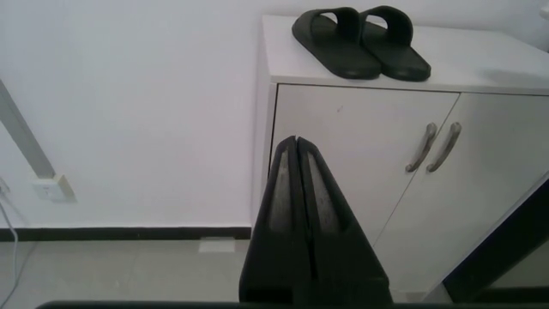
### The handles seen at (423, 149): less than 30 in from camera? (yes/no)
yes

### How far would I have to move to get from the handles seen at (423, 149) to pixel (316, 59) in a straight line? Reply in plain English.
8 in or so.

### Estimate the distance that separates pixel (427, 168) and pixel (367, 120). Reply in plain English.
Estimated: 6 in.

### Can you tell how far pixel (163, 36) is from the camera? Reply in plain English.
Depth: 19 in.

### How much farther from the camera is pixel (427, 168) than pixel (316, 59)? Reply in plain English.
The gap is 3 in.

### Would pixel (40, 188) be farther from the viewpoint than pixel (455, 81)? (yes/no)
yes

### So which is further, pixel (121, 73) or pixel (367, 120)? Reply in plain English.
Pixel (121, 73) is deeper.

